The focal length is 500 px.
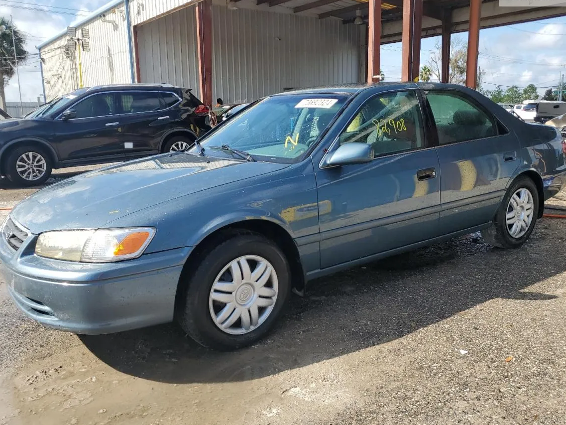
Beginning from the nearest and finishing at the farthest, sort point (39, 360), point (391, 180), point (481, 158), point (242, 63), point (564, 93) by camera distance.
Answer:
point (39, 360) → point (391, 180) → point (481, 158) → point (242, 63) → point (564, 93)

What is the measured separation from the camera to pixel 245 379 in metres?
2.61

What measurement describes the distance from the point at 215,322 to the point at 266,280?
38 centimetres

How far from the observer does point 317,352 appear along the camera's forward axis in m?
2.85

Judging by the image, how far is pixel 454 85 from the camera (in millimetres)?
4240

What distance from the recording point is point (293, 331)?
3.13 meters

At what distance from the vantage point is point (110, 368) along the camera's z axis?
278 centimetres

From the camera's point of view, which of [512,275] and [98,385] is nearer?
[98,385]

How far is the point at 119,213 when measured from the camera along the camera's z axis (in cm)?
261

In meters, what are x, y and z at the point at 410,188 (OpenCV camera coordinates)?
(0.93, -0.17, 3.57)

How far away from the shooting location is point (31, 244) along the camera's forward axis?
267 centimetres

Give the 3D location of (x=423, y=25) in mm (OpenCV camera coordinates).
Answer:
(5853, -7745, 20625)

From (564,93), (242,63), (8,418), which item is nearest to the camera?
(8,418)

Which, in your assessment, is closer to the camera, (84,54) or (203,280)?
(203,280)

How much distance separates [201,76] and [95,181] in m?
11.5

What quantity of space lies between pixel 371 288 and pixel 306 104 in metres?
1.48

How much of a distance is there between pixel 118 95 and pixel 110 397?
8164mm

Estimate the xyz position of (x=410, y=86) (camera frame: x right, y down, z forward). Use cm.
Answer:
(100, -99, 389)

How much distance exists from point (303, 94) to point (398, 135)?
0.82 m

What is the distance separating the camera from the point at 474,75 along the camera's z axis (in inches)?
455

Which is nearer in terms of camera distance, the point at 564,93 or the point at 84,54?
the point at 84,54

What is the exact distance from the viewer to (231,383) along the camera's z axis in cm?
257

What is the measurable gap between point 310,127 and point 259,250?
106 cm
